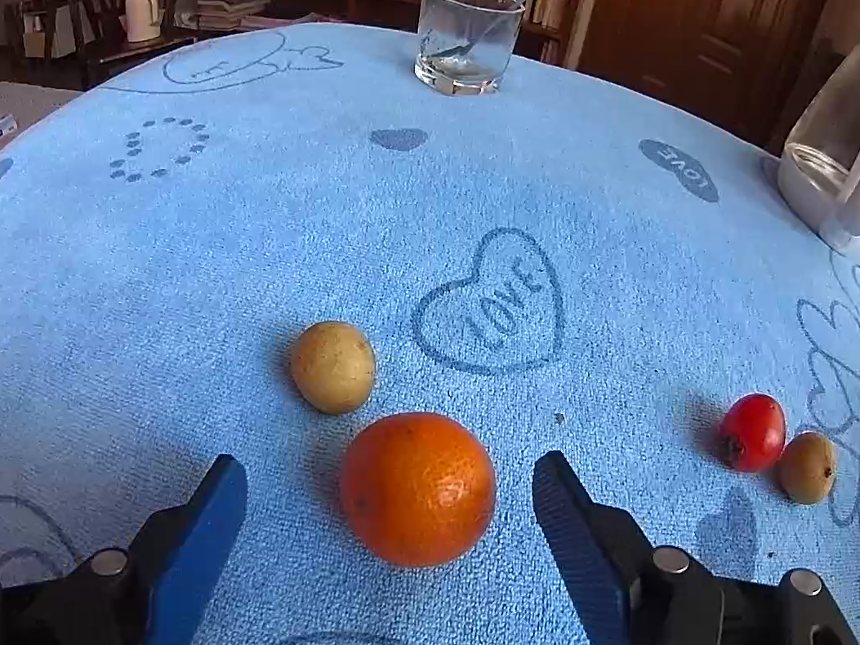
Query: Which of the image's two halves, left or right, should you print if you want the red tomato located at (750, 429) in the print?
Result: right
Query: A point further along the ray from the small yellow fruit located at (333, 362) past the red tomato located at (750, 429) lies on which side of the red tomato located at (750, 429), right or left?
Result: right
